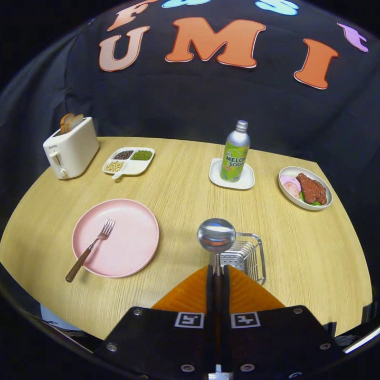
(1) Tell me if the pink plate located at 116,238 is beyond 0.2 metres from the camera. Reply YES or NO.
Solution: YES
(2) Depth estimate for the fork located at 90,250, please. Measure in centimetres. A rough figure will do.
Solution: 28 centimetres
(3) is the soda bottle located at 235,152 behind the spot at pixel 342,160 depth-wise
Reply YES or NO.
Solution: NO
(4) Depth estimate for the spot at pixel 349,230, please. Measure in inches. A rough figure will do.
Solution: 13 inches
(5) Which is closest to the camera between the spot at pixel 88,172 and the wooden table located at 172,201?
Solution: the wooden table located at 172,201
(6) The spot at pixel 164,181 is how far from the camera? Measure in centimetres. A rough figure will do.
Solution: 48 centimetres
